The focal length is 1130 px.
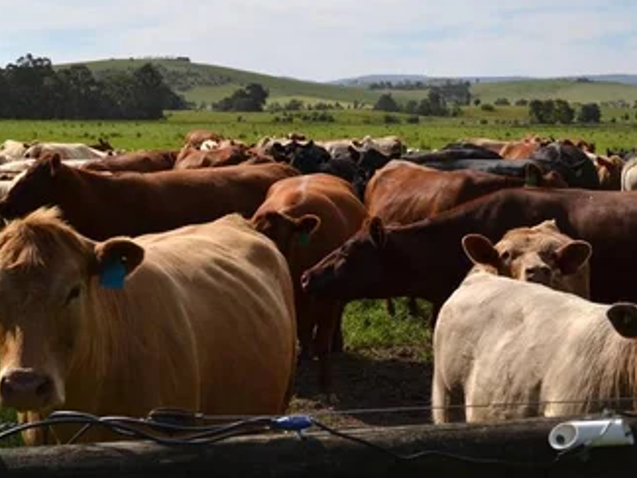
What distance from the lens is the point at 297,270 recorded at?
12162 mm

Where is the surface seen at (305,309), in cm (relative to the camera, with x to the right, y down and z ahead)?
(-13, 73, 1172)

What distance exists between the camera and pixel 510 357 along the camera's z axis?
18.9 ft

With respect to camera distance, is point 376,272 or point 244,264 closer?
point 244,264

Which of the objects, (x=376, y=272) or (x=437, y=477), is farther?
(x=376, y=272)

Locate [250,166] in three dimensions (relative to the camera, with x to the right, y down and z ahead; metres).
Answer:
(-0.89, -0.95, 14.77)

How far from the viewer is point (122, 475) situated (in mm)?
2680

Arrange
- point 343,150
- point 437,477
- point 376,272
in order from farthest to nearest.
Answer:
point 343,150 → point 376,272 → point 437,477

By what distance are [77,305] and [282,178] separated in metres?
10.3

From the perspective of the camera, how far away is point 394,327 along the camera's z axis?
12.9 metres

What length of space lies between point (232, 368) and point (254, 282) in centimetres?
87

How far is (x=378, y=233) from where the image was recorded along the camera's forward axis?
1063 cm

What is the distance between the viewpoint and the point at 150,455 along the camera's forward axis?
2.72 meters

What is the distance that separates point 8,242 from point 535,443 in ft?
7.87

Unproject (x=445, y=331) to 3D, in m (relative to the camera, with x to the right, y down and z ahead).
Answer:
(0.73, 0.53, 6.49)

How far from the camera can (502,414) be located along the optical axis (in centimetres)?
566

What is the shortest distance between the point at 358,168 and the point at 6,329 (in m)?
15.7

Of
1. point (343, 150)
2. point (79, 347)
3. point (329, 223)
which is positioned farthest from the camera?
point (343, 150)

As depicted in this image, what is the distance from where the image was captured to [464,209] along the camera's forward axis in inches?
431

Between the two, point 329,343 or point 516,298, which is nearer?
point 516,298

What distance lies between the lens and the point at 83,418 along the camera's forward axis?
2647mm

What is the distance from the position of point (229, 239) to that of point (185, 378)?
6.59 feet

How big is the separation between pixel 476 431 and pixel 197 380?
2.54 metres
